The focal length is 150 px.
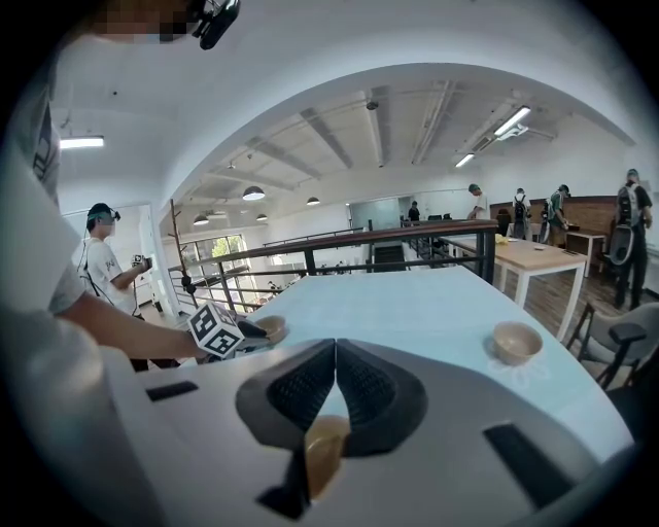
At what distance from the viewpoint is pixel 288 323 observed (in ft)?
1.697

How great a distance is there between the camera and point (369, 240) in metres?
0.996

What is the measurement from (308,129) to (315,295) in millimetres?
4124

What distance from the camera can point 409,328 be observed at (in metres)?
0.391

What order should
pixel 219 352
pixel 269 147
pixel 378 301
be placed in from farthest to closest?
pixel 269 147
pixel 378 301
pixel 219 352

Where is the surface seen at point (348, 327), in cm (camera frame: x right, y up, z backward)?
(3.9, -19.9, -45.1)

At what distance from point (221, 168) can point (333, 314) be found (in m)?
5.193

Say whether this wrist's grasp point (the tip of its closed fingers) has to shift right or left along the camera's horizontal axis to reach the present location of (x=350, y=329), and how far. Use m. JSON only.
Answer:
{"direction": "right", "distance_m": 0.052}

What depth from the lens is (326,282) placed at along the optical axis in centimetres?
88.7

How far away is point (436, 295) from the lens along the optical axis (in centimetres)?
52.5

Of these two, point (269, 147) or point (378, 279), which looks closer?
point (378, 279)

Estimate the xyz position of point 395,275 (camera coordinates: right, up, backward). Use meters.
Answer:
(0.330, -0.071, -0.818)

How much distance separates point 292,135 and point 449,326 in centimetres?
476.1

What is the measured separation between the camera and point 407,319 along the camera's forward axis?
17.06 inches

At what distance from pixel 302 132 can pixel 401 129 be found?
2.676m

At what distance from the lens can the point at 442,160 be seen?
4647 millimetres

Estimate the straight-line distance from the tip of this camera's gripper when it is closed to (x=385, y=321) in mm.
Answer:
397

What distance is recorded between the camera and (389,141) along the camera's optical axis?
156.28 inches

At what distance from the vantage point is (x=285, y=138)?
10.976ft

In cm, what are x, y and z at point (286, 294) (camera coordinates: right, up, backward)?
(-25.7, -17.1, -78.8)

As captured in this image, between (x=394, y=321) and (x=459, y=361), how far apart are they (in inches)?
8.44

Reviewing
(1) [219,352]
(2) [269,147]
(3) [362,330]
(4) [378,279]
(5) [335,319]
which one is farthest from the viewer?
(2) [269,147]

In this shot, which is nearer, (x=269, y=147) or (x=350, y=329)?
(x=350, y=329)

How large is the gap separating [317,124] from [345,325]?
4503 millimetres

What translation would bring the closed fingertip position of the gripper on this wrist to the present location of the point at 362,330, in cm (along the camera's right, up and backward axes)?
(8.6, -14.5, -31.8)

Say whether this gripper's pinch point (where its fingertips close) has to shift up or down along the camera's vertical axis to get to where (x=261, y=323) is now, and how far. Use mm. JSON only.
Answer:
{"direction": "down", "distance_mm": 145}

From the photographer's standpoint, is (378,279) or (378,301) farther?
(378,279)
